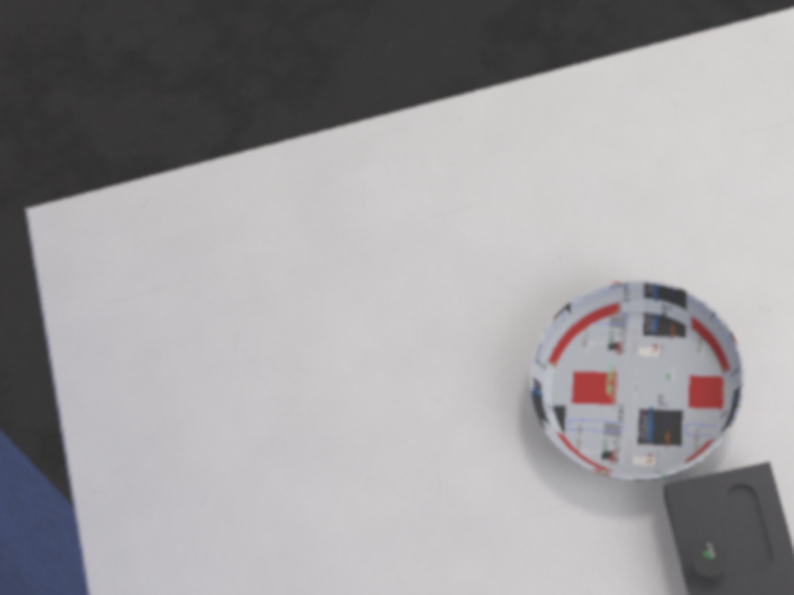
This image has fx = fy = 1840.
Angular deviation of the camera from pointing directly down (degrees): 26°
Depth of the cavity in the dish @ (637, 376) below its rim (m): 0.024 m
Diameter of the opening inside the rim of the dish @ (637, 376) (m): 0.134 m
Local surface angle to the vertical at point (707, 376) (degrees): 90°
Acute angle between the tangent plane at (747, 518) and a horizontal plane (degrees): 0°
